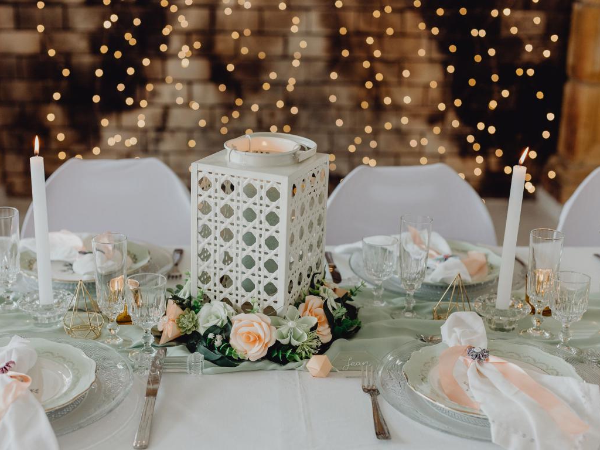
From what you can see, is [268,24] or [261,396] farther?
[268,24]

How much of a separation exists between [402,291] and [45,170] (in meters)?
2.90

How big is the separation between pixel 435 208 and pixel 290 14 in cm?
194

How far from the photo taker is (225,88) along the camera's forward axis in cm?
401

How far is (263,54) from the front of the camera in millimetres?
3982

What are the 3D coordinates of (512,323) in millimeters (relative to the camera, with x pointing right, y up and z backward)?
(434, -200, -1525)

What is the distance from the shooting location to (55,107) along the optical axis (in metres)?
4.01

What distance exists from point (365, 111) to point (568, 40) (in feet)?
3.82

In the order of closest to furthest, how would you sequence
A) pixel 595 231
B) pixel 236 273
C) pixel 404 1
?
pixel 236 273, pixel 595 231, pixel 404 1

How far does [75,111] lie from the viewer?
402 cm

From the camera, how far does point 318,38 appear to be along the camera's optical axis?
3.97m

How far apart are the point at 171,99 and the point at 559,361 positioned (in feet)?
10.1

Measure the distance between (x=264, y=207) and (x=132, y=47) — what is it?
285 centimetres

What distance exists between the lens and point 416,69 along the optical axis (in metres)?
4.05

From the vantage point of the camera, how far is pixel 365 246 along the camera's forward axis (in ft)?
5.18

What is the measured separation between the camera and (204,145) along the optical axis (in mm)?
4106

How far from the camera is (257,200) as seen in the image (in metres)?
1.38

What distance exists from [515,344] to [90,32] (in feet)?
10.5

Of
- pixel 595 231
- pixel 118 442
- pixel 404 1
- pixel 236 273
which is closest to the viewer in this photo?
pixel 118 442

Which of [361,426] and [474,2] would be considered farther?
[474,2]

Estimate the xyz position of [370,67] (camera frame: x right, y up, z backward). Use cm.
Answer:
(38, 85, -401)

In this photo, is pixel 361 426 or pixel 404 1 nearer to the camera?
pixel 361 426

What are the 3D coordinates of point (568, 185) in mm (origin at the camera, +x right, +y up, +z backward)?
(1440, 212, -4026)
